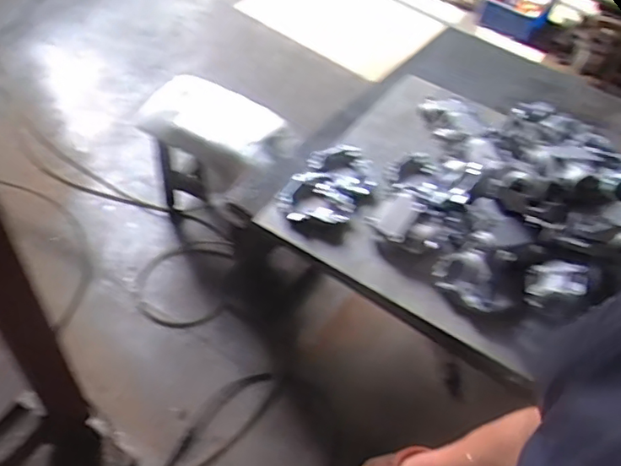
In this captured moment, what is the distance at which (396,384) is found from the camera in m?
1.566

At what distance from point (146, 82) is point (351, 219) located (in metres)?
1.561

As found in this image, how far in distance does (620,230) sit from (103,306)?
4.145ft

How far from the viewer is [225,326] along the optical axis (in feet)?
5.385

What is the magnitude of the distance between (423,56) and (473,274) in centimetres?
101.1

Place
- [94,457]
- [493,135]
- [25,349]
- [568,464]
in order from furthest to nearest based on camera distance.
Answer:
[493,135] → [94,457] → [25,349] → [568,464]

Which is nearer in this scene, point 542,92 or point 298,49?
point 542,92

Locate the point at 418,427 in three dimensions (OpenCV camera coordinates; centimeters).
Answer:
(29.2, 52.4, 151.7)

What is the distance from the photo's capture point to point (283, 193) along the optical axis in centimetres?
131.8

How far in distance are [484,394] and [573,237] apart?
634mm

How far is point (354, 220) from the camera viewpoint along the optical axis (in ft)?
4.294

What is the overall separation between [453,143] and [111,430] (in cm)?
112.6

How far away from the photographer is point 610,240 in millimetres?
1070

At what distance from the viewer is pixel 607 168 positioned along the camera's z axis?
3.843 ft

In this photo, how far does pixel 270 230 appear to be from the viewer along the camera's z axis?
4.279 ft

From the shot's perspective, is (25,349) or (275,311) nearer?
(25,349)

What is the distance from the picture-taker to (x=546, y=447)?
269 mm

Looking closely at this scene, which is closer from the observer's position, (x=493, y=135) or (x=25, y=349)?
(x=25, y=349)

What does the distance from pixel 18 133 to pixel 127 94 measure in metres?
0.480

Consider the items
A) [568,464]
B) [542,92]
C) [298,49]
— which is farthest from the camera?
[298,49]

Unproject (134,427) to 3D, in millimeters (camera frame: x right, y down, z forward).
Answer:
(-421, 466, 1350)

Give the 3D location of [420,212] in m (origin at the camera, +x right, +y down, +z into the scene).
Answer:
(0.246, -0.046, 1.257)

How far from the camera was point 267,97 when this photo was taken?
2.483 metres
